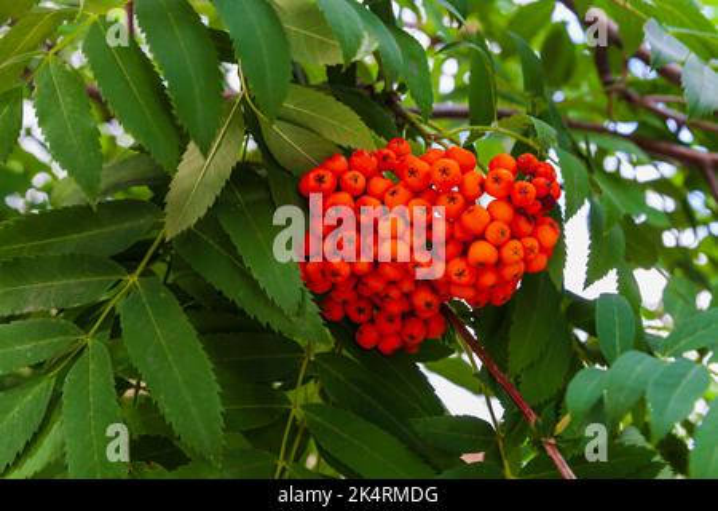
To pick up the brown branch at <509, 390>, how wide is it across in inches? roughly 0.1 inches
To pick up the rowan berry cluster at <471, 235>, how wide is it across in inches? roughly 3.4 inches
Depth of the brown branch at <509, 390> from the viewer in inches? roughly 18.8 inches
